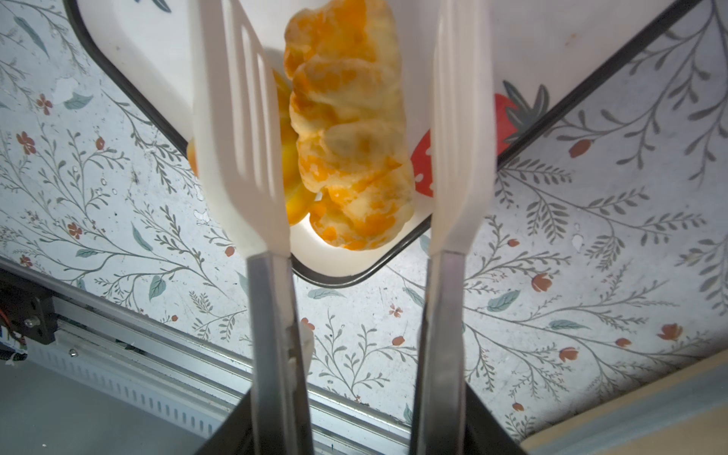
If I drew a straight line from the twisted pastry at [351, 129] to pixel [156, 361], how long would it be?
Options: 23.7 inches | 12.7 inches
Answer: 12.7 inches
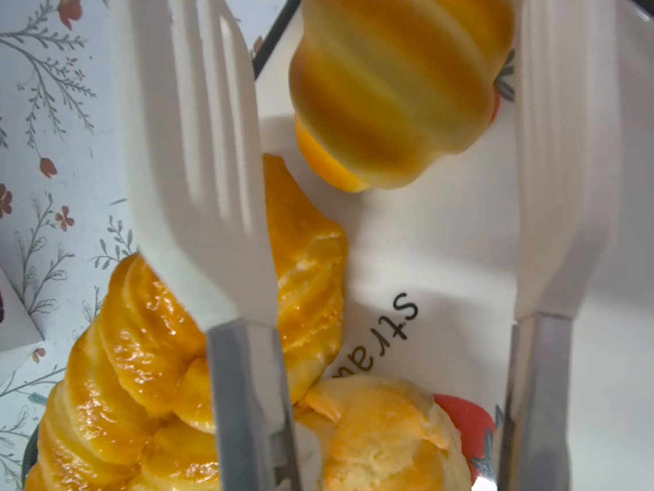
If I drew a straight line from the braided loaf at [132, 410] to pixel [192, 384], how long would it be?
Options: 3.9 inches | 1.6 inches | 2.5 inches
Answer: 1.6 inches
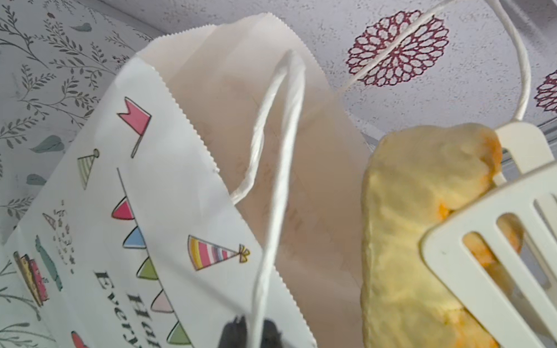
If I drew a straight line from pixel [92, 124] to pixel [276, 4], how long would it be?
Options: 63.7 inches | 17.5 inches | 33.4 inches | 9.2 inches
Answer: 17.5 inches
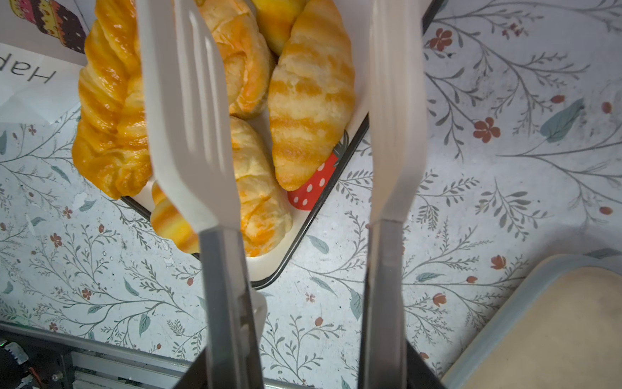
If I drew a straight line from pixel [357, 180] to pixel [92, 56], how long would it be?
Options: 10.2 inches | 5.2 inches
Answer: 10.2 inches
